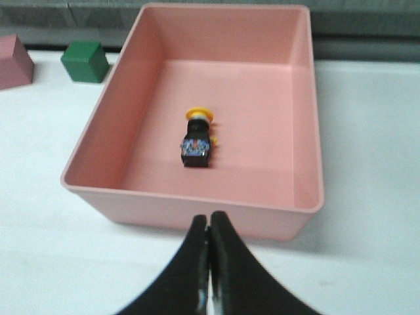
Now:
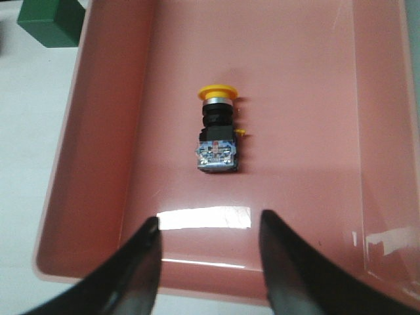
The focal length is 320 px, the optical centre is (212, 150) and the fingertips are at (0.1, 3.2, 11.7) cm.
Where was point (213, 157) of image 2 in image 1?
[192, 150]
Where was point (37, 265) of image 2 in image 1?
[65, 180]
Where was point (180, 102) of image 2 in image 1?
[171, 123]
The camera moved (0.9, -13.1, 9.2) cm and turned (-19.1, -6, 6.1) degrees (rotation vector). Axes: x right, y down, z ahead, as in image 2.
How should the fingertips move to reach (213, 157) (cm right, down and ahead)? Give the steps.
Match in image 1: (192, 150)
Lens distortion: small
With the camera's turn undone = (192, 150) rotated by (19.1, 6, -6.1) degrees = (220, 40)
Shift in y = 40 - 157 = -117 px
Pixels from centre = 40 - 150 = -110 px
Depth = (focal length * move down - pixels from centre * move ahead) / shift = (320 * (-13.1) - (-110) * 9.2) / (-117) = (-4192 - (-1012)) / (-117) = -3180 / (-117) = 27.2 cm
Right of the camera = (x - centre x) * depth / focal length = (213 - 212) * 27.2 / 320 = 0.1 cm
Down from the camera = (y - centre y) * depth / focal length = (157 - 150) * 27.2 / 320 = 0.6 cm
Offset = (right, down, depth) - fingertips = (0.1, 0.6, 27.2) - (0.1, 3.2, 11.7) = (0.0, -2.6, 15.5) cm
Is that point where the fingertips would close? no
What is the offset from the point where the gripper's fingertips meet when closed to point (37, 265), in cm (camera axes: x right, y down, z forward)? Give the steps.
Match in image 1: (65, 180)
Lens distortion: small
With the camera's turn undone = (65, 180) rotated by (19.1, 6, -6.1) degrees = (100, 86)
Shift in y = 86 - 265 = -179 px
Pixels from centre = 86 - 150 = -64 px
Depth = (focal length * move down - pixels from centre * move ahead) / shift = (320 * (-13.1) - (-64) * 9.2) / (-179) = (-4192 - (-588.8)) / (-179) = -3603.2 / (-179) = 20.1 cm
Right of the camera: about -10.8 cm
Down from the camera: about 7.1 cm
Offset = (right, down, depth) - fingertips = (-10.8, 7.1, 20.1) - (0.1, 3.2, 11.7) = (-10.9, 3.9, 8.4) cm
Is that point where the fingertips would close? no
